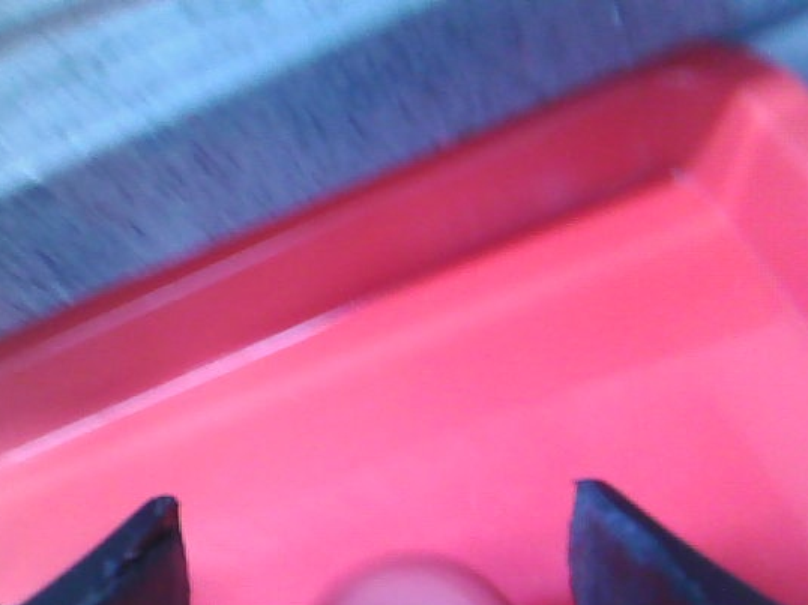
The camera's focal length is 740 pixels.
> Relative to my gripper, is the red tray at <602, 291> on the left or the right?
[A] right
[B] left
A
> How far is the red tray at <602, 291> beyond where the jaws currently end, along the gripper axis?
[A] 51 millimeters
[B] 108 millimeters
B
